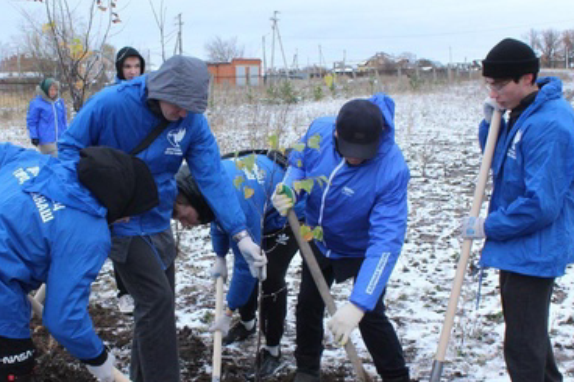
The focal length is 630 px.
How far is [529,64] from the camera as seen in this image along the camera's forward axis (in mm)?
2586

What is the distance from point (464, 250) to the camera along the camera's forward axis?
2.84 metres

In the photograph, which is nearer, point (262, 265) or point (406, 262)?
point (262, 265)

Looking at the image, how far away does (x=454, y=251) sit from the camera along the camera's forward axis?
5.66 meters

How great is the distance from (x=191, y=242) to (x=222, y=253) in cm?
286

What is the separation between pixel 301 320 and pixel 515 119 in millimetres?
1434

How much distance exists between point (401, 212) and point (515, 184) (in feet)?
1.59

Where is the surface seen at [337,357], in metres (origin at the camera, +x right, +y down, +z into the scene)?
(0.30, 1.01, 3.80)

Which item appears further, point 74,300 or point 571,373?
point 571,373

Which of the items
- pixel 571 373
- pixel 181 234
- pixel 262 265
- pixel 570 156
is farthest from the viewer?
pixel 181 234

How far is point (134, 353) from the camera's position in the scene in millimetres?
3130

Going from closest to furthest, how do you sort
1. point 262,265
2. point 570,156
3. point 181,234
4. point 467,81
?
point 570,156, point 262,265, point 181,234, point 467,81

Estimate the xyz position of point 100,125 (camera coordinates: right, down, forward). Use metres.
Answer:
(-0.86, -0.30, 2.85)

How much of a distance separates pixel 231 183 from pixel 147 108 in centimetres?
60

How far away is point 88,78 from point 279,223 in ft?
9.59

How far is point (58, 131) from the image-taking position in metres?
8.54

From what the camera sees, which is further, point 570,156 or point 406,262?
point 406,262

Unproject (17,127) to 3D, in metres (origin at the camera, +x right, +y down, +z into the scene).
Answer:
(-7.44, -1.77, 16.91)

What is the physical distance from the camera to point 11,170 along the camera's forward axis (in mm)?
2367

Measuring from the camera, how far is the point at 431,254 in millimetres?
5597

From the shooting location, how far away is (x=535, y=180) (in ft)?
8.08

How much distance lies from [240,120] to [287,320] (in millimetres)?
10890

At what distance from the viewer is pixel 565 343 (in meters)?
3.88
